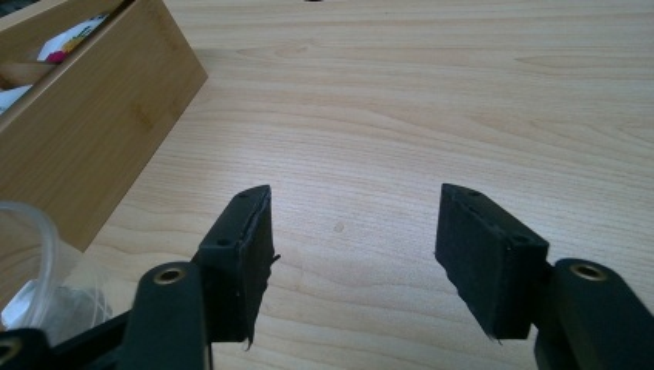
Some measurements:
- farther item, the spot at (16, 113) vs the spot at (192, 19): the spot at (192, 19)
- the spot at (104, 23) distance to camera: 20.1 cm
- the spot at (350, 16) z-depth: 28.7 cm
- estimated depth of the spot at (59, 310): 9.7 cm
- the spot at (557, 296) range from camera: 6.3 cm
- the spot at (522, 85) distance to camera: 20.6 cm
